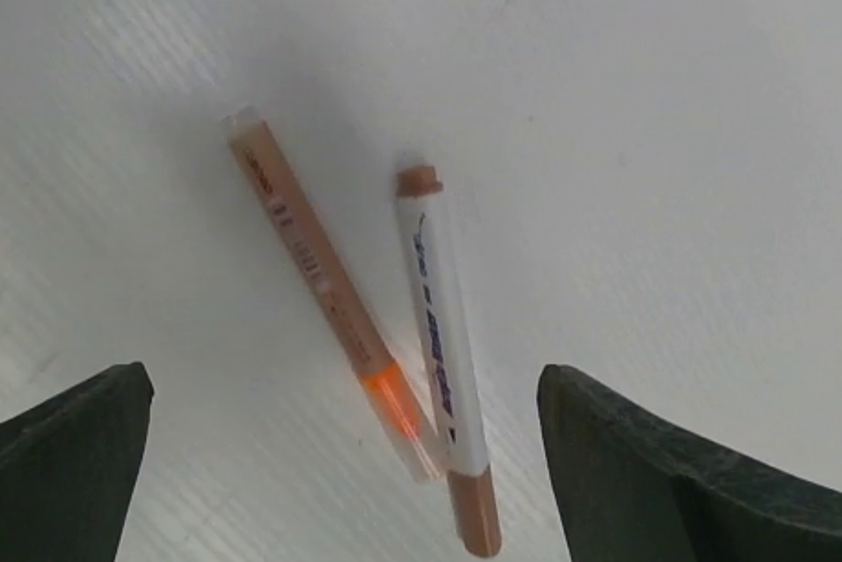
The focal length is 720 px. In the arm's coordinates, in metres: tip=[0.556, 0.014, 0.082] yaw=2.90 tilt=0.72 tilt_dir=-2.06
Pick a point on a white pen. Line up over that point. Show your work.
White pen: at (436, 295)
Spot straight below the gripper: (309, 321)
Error right in the image: about 0.035 m
Error up in the image: about 0.008 m
Image right, in the arm's axes = (cos(yaw), sin(yaw)) = (cos(2.90), sin(2.90)) = (-0.971, 0.239)
Image up, in the arm's axes = (-sin(yaw), cos(yaw)) = (-0.239, -0.971)
Move = error right * image right + error up * image up = 0.035 * (-0.971, 0.239) + 0.008 * (-0.239, -0.971) = (-0.036, 0.001) m
Target = tip + move = (0.556, 0.014) + (-0.036, 0.001) = (0.520, 0.015) m
Length of the move = sqrt((-0.036)^2 + 0.001^2) = 0.036 m
Lined up already (within 0.02 m)? 0.036 >= 0.02, so no
